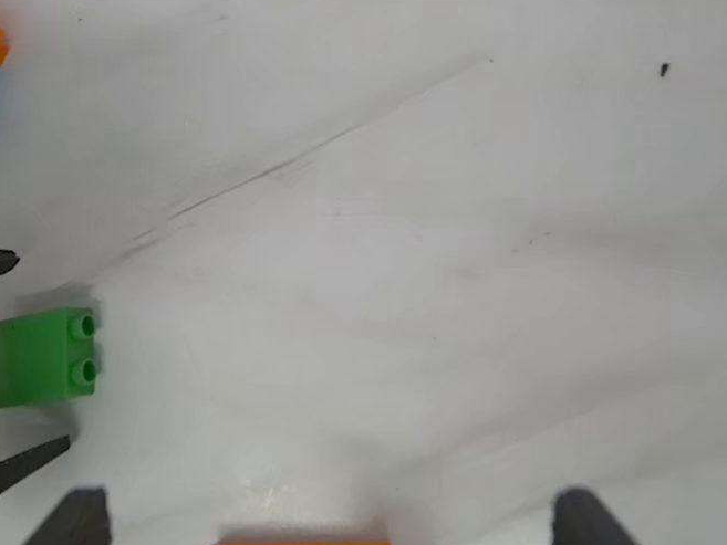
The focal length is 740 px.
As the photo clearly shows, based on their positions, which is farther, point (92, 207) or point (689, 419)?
point (92, 207)

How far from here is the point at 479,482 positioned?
24.3cm

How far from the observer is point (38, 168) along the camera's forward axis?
1.062ft

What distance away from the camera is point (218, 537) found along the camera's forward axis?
0.27 m

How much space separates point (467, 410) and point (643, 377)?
0.174 feet

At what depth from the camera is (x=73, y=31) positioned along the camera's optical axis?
1.065 feet

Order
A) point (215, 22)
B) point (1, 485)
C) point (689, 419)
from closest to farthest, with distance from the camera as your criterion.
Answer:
point (689, 419) → point (1, 485) → point (215, 22)

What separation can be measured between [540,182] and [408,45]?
67 mm

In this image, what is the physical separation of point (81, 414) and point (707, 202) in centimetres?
23.7

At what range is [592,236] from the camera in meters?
0.23

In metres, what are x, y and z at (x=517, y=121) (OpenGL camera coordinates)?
(0.051, 0.048, -0.246)

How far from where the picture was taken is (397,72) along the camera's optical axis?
263 millimetres

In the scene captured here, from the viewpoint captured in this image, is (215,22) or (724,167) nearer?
(724,167)

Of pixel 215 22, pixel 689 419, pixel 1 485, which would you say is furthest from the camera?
pixel 215 22

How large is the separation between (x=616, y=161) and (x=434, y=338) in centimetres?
7.8

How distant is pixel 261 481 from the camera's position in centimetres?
27.0

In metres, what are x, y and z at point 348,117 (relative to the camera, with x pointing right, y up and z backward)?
(-0.006, 0.054, -0.269)

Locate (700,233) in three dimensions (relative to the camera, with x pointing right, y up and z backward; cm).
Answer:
(9.8, 1.2, -22.4)

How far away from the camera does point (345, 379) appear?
262mm

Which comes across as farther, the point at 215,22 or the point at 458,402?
the point at 215,22

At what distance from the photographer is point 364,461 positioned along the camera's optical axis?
25.7 centimetres

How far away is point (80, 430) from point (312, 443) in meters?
0.10

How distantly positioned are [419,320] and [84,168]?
0.16 meters
